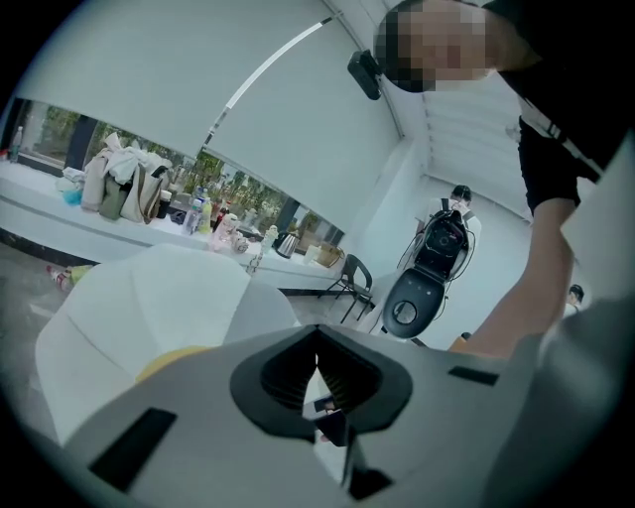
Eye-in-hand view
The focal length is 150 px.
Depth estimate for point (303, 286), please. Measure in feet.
5.3ft
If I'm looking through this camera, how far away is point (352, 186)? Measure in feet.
5.3ft
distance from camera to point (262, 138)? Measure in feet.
2.7ft
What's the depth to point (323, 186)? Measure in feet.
4.5ft
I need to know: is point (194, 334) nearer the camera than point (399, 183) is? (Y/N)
Y
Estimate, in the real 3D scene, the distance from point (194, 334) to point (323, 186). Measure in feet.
4.7ft
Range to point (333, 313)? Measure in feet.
5.7ft
